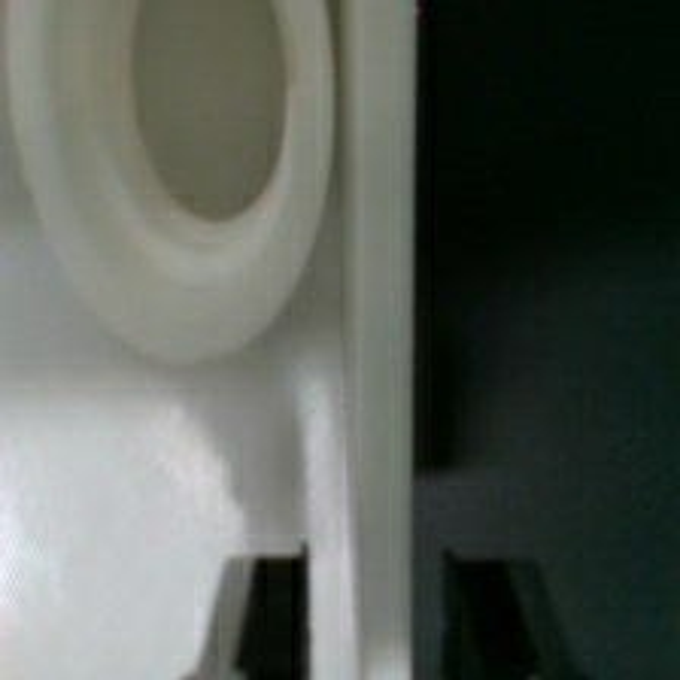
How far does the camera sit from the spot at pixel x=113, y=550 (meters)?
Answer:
0.108 meters
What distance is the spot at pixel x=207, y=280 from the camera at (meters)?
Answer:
0.083 meters
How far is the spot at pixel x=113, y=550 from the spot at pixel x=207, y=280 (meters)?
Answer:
0.050 meters
